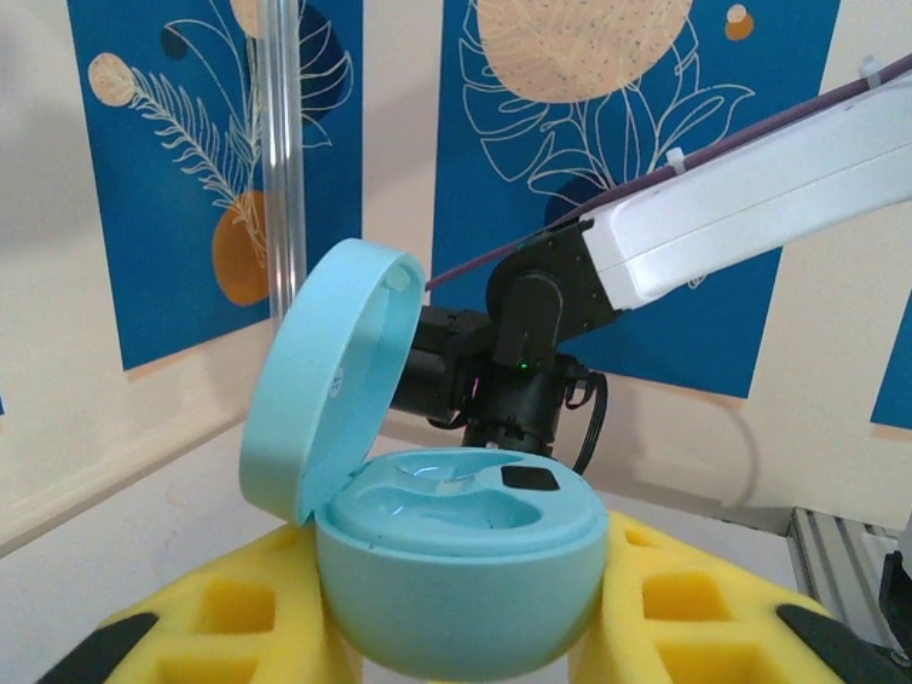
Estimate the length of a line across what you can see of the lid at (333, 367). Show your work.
True size ≈ 3.9 cm
Endpoints: (279, 514), (378, 245)
Size in pixels = √((378 - 279)² + (514 - 245)²) = 287 px
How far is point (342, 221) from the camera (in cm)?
80.9
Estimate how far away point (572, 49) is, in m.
0.63
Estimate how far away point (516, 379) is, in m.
0.34
